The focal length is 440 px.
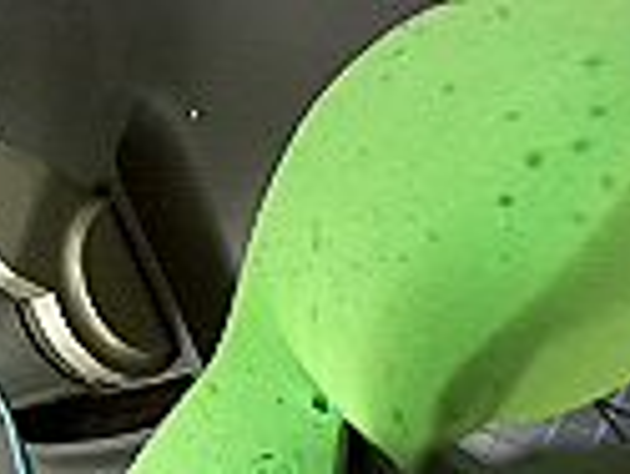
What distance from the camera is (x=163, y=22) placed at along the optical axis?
28.8 cm

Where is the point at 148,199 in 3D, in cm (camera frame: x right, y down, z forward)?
(-10.3, -2.3, 26.9)

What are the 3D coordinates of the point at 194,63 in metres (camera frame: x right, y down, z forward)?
(-0.079, -0.114, 0.286)

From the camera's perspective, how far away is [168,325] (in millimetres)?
270

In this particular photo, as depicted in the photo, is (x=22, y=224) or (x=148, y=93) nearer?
(x=22, y=224)

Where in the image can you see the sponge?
(481, 214)

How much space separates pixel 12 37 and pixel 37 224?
236mm

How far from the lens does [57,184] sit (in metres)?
0.243

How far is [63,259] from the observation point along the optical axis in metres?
0.232

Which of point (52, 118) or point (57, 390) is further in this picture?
point (52, 118)

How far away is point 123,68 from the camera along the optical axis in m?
0.303

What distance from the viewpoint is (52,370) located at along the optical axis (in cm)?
23.7

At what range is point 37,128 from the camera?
1.186 feet

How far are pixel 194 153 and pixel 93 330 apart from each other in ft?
0.416

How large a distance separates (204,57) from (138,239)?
0.408 feet

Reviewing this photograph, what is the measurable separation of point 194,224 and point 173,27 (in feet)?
0.426

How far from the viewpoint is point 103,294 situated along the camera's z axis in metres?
0.242

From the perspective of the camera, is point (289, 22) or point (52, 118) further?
point (52, 118)
